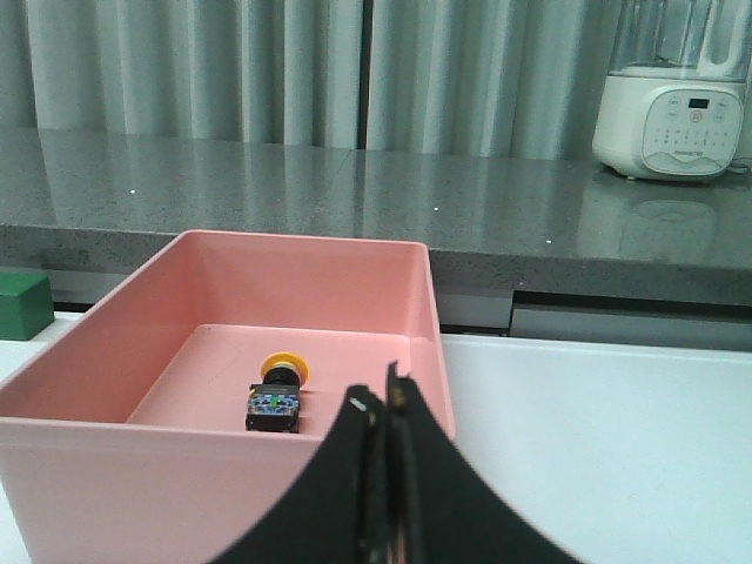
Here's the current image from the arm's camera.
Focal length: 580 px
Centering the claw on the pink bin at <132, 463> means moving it 122 mm to the left and 119 mm down.
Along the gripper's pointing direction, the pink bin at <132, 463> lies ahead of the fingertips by 135 mm.
